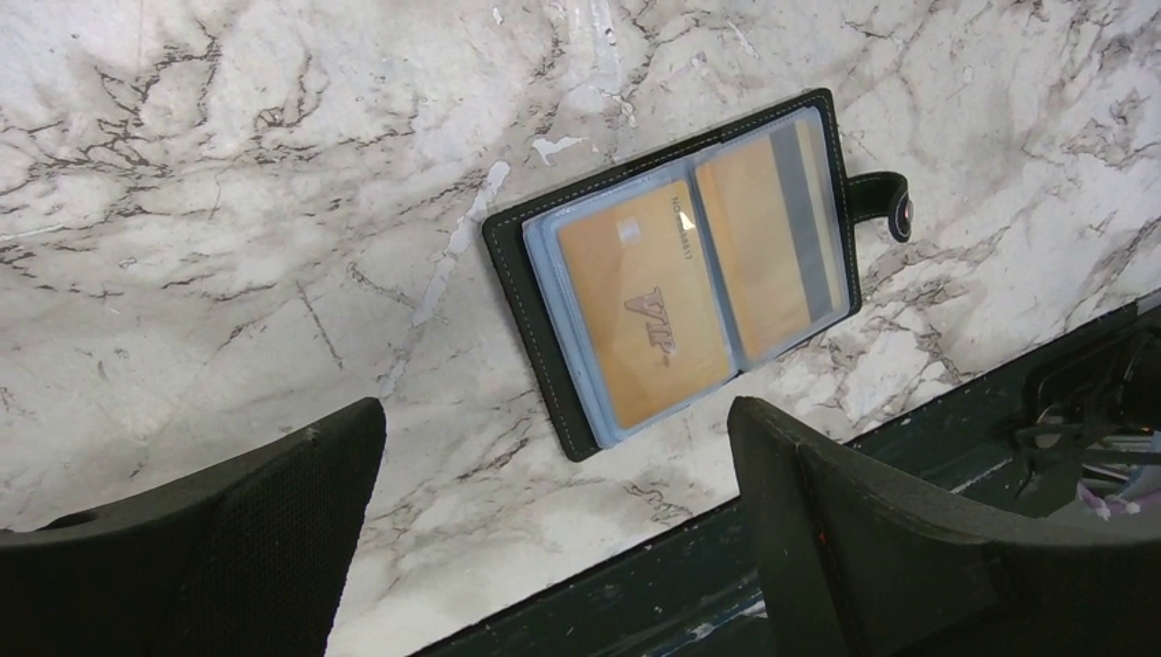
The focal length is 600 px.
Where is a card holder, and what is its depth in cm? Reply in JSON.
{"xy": [675, 263], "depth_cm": 22.6}
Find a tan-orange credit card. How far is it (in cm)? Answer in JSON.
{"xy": [630, 247], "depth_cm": 21.7}
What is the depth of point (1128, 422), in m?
0.380
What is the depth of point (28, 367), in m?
0.165
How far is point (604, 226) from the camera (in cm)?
21.1
